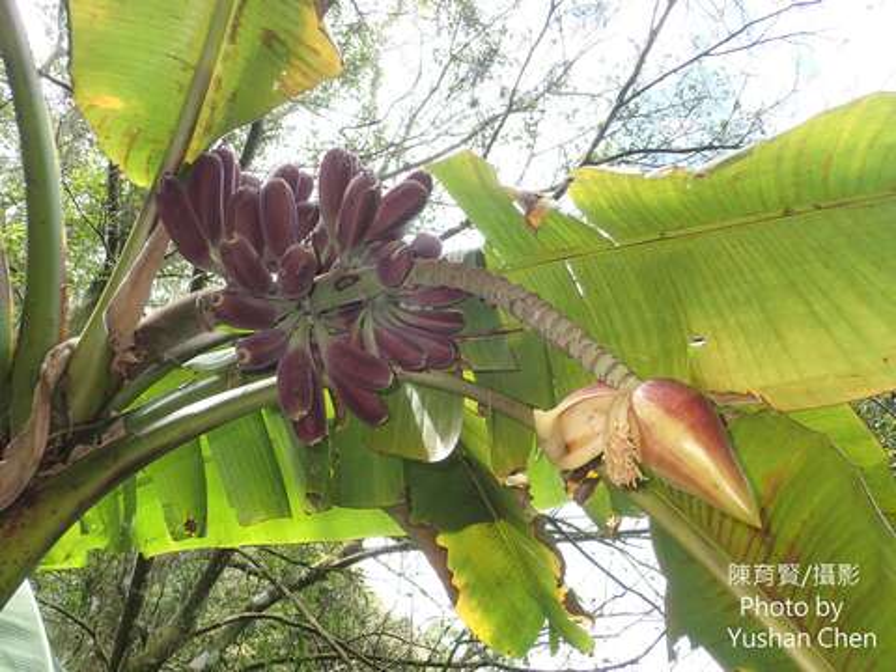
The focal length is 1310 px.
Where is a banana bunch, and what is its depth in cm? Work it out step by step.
Pixel: (307, 264)
Opposite edges: (195, 163), (445, 368)
Size in pixels = sqrt((445 - 195)^2 + (368 - 163)^2) = 323 px
Physical size ≈ 32.6 cm
Distance = focal length * physical size / size in pixels = 1310 * 32.6 / 323 = 132.2 cm
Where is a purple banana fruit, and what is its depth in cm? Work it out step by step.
Pixel: (182, 223)
Opposite edges: (163, 178), (206, 269)
Size in pixels = sqrt((206 - 163)^2 + (269 - 178)^2) = 101 px
Physical size ≈ 10.5 cm
Distance = focal length * physical size / size in pixels = 1310 * 10.5 / 101 = 136.2 cm
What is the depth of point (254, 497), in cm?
186.7
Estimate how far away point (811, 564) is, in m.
1.324
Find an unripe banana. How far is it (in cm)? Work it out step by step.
Pixel: (277, 219)
Opposite edges: (277, 178), (277, 262)
Size in pixels = 262 - 178 = 84 px
Physical size ≈ 8.3 cm
Distance = focal length * physical size / size in pixels = 1310 * 8.3 / 84 = 129.4 cm
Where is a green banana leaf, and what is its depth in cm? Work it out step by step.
Pixel: (241, 490)
Opposite edges: (55, 546), (398, 471)
Size in pixels = sqrt((398 - 55)^2 + (546 - 471)^2) = 351 px
Physical size ≈ 50.9 cm
Distance = focal length * physical size / size in pixels = 1310 * 50.9 / 351 = 190.0 cm
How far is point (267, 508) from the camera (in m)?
1.861
